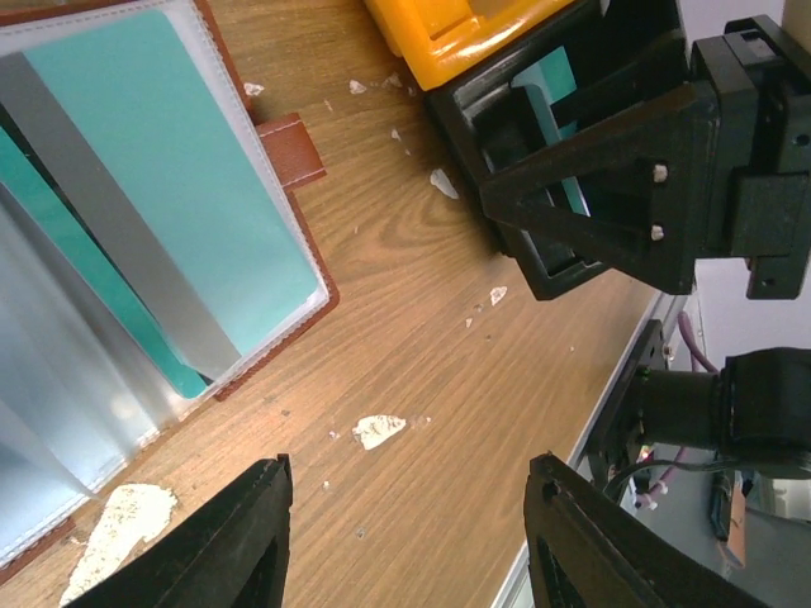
(1) Suppose you drive the end effector forward by 20 cm. Would you still come up short of the yellow bin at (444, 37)? True or false?
Solution: False
(2) You're trying to reach the yellow bin. Move left or right? Answer in a sentence.
Solution: The answer is right.
